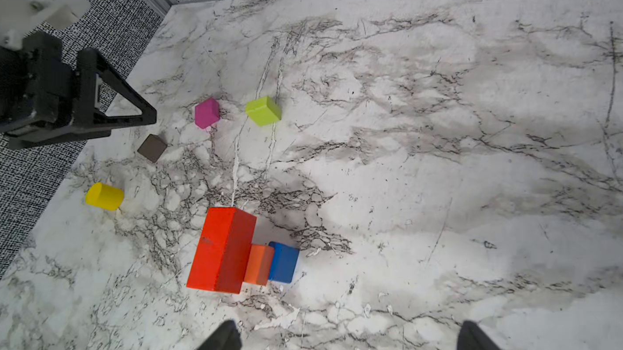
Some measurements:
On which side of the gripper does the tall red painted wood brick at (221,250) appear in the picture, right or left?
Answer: left
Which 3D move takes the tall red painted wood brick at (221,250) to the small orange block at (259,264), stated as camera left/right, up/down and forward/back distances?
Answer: right: 0.9 inches, down: 0.6 inches and forward: 0.7 inches
